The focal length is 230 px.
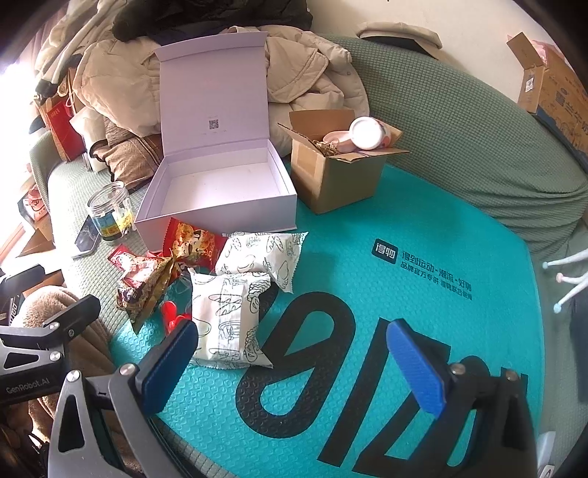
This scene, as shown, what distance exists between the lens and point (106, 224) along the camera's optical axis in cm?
26.1

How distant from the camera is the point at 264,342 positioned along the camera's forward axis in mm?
222

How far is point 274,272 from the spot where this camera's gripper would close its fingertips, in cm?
10.1

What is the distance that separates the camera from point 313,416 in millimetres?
174

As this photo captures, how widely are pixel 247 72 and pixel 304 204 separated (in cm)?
31.0

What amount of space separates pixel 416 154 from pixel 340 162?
32.5cm

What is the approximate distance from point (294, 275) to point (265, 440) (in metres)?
0.193

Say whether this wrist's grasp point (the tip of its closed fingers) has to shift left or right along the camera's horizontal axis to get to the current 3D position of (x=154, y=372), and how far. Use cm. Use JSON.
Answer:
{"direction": "left", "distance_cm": 5.1}

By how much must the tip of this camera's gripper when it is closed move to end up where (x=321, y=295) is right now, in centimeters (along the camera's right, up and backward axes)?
(3.4, -1.3, -13.2)

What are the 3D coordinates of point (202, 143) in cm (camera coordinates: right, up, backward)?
(-17.9, 22.2, -38.9)

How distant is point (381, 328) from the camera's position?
23.6 centimetres

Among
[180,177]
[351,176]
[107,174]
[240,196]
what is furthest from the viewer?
[107,174]

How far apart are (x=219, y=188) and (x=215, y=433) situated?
14.75 inches

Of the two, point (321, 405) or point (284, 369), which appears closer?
point (321, 405)

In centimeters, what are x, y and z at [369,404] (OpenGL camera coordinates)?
(7.8, -15.1, -18.1)

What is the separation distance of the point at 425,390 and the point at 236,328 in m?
0.158

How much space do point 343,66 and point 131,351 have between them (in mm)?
678

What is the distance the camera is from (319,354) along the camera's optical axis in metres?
0.217

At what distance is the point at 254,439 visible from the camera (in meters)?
0.154

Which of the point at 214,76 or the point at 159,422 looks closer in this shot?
the point at 159,422

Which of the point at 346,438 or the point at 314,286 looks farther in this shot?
the point at 314,286

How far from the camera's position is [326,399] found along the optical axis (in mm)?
185

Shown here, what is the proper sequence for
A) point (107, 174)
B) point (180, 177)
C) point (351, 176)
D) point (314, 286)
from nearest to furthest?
point (314, 286), point (351, 176), point (180, 177), point (107, 174)

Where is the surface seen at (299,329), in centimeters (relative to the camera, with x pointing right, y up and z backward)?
(0.8, -8.1, -23.4)

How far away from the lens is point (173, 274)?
0.242 m

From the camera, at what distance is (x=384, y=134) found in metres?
0.272

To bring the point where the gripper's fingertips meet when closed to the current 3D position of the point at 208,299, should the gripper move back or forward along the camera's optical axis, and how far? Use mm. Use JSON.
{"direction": "forward", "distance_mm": 62}
